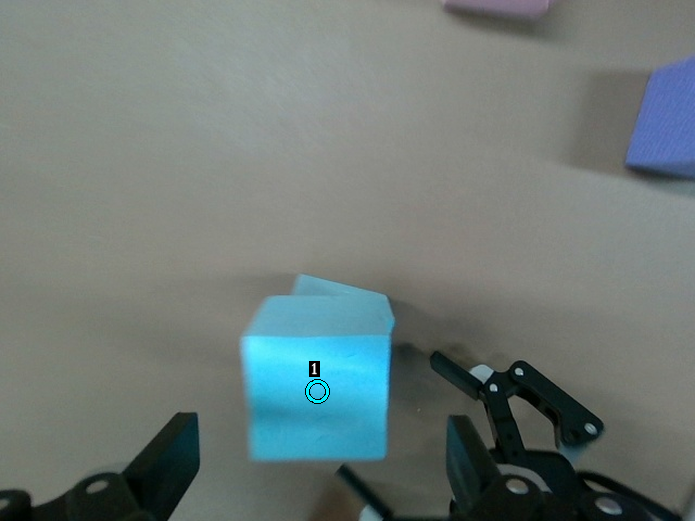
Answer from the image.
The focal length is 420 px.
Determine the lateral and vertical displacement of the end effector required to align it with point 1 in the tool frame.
0.3 centimeters left / 1.0 centimeters up
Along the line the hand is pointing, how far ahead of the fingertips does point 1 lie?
1.0 centimeters
